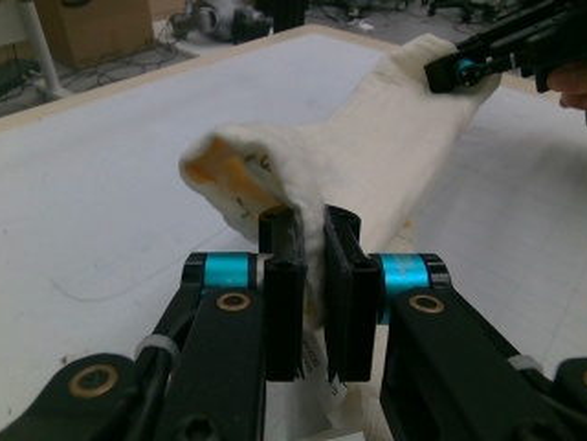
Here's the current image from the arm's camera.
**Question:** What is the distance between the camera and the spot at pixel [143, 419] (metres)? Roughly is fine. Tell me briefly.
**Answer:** The distance between the lens and the spot at pixel [143, 419] is 0.05 metres.

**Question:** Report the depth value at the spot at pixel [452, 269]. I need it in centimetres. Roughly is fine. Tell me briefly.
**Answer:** The distance from the camera to the spot at pixel [452, 269] is 24 centimetres.

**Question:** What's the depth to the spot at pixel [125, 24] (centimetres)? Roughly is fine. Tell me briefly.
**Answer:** The spot at pixel [125, 24] sits 220 centimetres from the camera.

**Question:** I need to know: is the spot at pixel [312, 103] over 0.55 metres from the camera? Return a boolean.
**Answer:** false

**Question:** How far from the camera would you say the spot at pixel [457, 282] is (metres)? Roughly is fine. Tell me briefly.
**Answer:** The distance from the camera to the spot at pixel [457, 282] is 0.23 metres.

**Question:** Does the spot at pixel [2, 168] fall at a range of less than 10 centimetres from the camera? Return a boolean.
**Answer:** false

